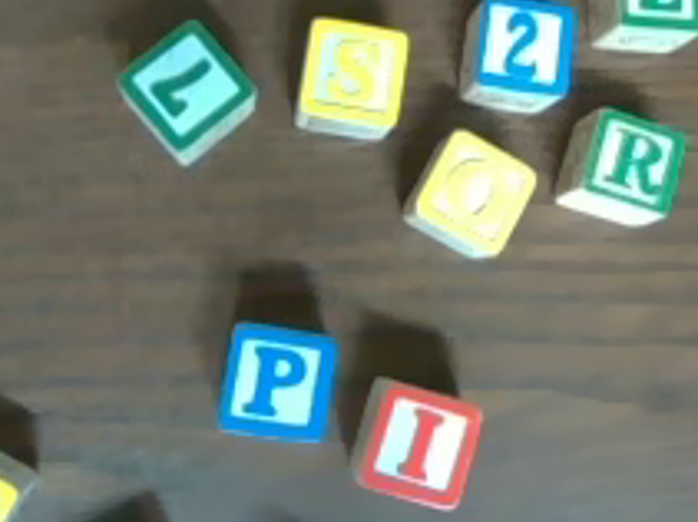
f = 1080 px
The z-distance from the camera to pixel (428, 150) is 357 millimeters.
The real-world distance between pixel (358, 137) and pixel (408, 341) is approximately 68 millimeters.
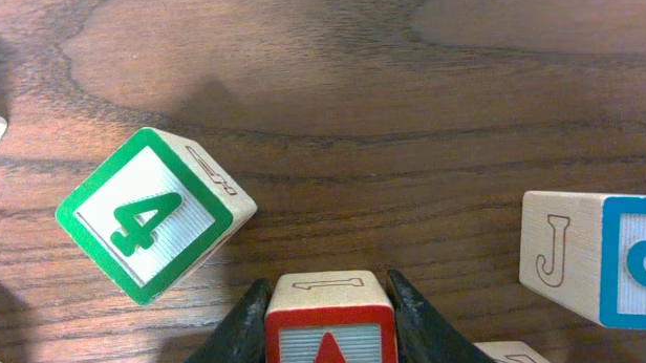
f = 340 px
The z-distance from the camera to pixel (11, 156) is 105 millimeters.
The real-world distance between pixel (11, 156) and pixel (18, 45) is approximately 35 millimeters.
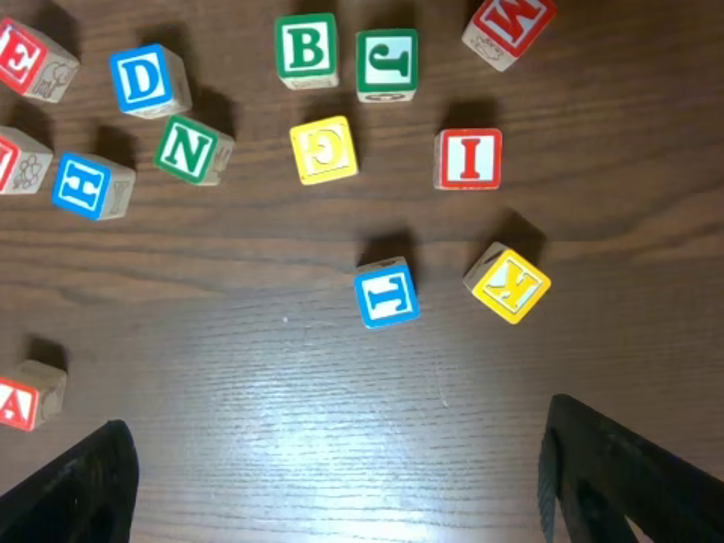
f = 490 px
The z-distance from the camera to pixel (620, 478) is 75 millimeters.
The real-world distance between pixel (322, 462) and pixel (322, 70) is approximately 238 millimeters.
